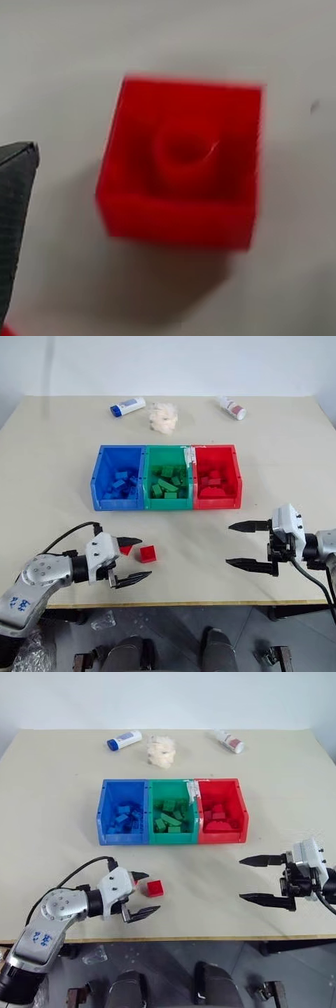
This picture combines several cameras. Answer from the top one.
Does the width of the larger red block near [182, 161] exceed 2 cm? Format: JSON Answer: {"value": true}
